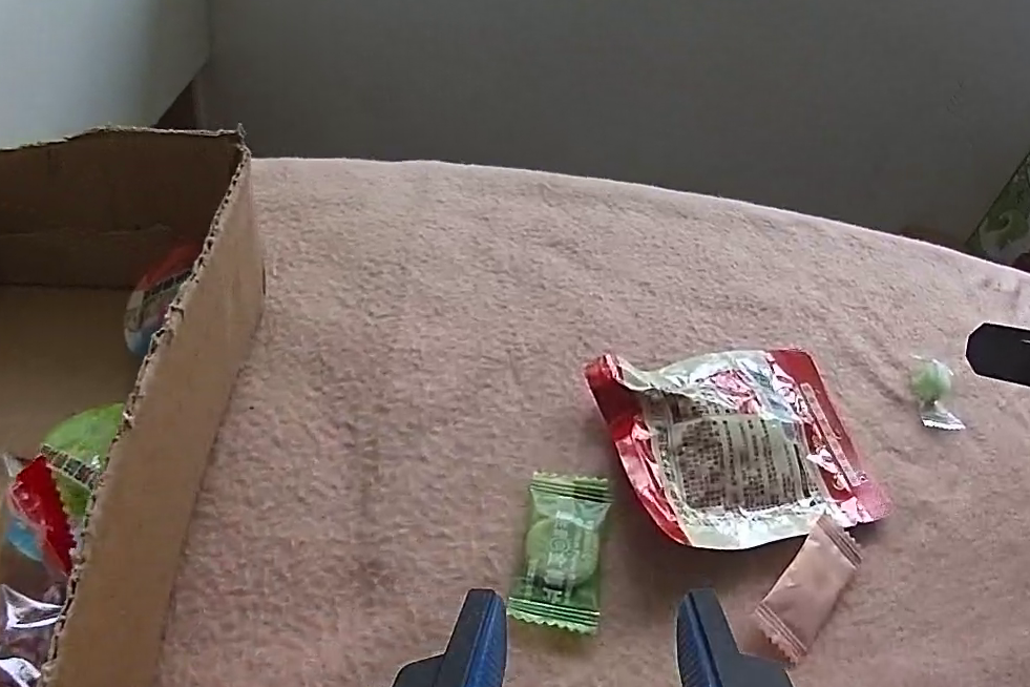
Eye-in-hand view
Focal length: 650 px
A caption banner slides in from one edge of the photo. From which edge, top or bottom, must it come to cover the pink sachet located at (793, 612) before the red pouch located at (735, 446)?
Bottom
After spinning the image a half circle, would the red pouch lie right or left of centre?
Left
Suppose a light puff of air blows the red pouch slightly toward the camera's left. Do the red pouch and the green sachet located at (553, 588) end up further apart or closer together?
Closer together
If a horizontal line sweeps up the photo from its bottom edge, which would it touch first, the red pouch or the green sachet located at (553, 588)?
The green sachet
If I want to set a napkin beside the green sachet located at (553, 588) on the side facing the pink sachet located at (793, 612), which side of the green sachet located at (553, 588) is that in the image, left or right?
Right
